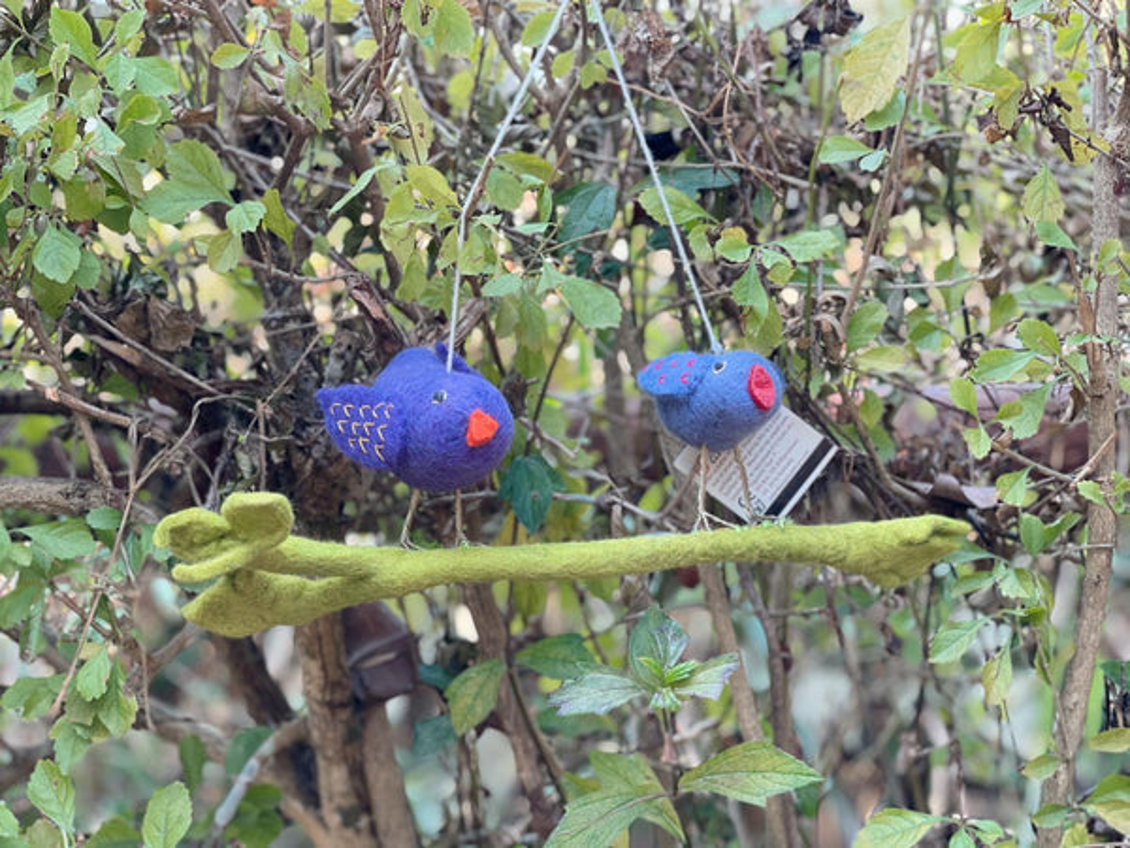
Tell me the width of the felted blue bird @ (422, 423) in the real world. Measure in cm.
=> 5.7 centimetres
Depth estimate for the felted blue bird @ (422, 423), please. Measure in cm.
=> 51.1 centimetres
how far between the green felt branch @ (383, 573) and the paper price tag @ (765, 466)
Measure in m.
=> 0.135 metres
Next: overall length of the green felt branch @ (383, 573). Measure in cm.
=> 23.5 centimetres
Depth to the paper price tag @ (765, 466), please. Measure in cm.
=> 58.4 centimetres
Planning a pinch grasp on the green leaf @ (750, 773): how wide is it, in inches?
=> 0.8 inches
